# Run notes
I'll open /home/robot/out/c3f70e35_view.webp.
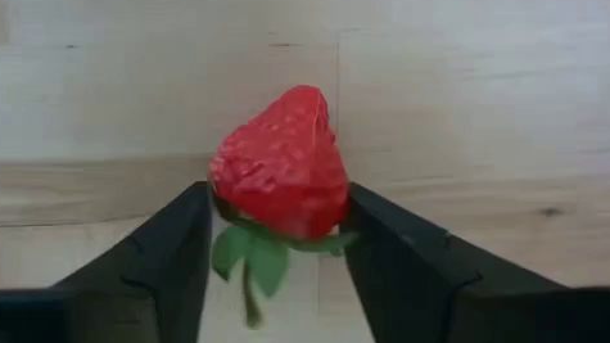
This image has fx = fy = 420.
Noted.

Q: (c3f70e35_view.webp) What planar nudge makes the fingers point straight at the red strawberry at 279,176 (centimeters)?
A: left 0.3 centimeters, up 1.3 centimeters
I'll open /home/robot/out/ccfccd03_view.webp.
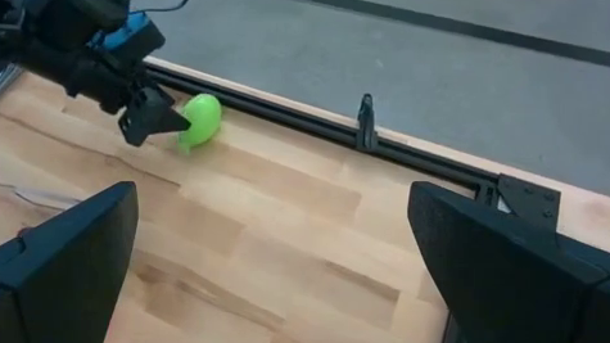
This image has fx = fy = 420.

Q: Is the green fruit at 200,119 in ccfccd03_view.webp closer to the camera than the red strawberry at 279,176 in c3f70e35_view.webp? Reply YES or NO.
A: NO
